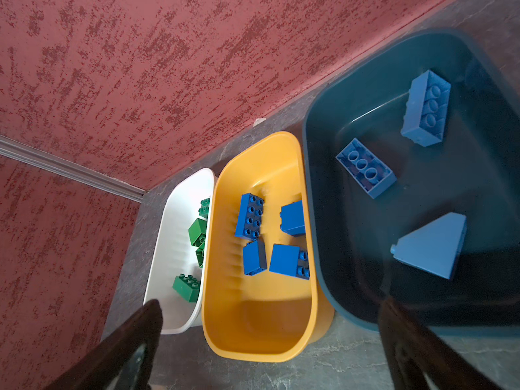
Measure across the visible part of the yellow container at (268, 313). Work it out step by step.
Actual span: about 25.2 cm
Opposite edges: (235, 157), (277, 362)
Apparent span = sqrt((277 - 235)^2 + (362 - 157)^2) = 209 px
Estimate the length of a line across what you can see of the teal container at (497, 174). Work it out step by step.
Actual span: about 23.0 cm
Opposite edges: (445, 30), (445, 333)
Apparent span = 333 - 30 = 303 px
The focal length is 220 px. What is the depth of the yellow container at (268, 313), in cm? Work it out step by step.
Depth = focal length * actual span / apparent span = 220 * 25.2 / 209 = 26.5 cm
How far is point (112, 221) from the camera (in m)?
0.736
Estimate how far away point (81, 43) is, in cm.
36.1
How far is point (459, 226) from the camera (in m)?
0.170
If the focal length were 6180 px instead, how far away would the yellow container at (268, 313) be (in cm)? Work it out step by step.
Depth = focal length * actual span / apparent span = 6180 * 25.2 / 209 = 745.1 cm
